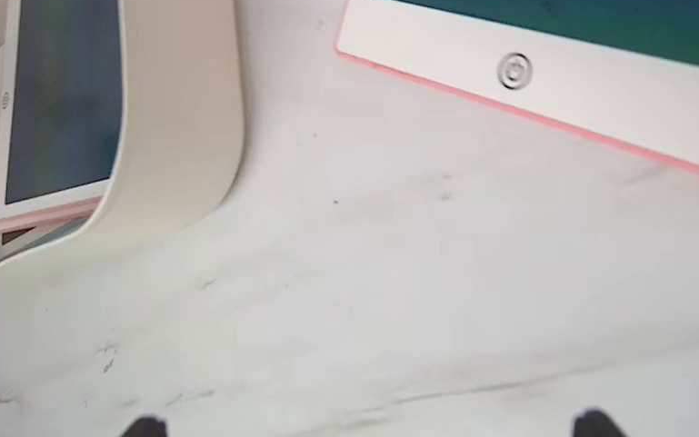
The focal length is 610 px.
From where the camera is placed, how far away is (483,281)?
233 mm

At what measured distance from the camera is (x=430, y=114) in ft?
0.82

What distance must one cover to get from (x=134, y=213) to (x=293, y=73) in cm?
10.0

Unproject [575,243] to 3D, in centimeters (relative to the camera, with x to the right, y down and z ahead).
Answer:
(7.7, 0.6, 20.9)

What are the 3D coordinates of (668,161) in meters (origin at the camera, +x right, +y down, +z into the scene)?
(0.100, -0.018, 0.189)

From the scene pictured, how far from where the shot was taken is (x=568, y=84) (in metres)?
0.21

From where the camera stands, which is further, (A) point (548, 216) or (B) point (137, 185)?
(B) point (137, 185)

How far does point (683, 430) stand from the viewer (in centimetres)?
18.9

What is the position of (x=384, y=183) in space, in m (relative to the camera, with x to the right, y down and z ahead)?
(0.016, -0.016, 0.265)

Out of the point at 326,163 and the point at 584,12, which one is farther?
the point at 326,163

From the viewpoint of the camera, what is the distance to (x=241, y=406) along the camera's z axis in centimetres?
32.6

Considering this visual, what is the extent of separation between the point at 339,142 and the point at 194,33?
3.69 inches

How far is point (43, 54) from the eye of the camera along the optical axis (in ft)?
1.50

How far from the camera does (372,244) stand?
10.61 inches

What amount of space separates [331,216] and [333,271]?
0.076 ft

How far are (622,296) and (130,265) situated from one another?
0.30 metres

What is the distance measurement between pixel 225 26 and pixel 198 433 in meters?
0.20

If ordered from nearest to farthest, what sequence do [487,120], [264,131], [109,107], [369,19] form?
[487,120] → [369,19] → [264,131] → [109,107]

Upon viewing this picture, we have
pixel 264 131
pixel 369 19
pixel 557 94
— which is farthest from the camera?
pixel 264 131

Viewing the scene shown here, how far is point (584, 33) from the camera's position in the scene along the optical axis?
0.665 feet

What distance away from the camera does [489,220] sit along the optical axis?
232 mm

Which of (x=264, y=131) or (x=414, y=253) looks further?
(x=264, y=131)
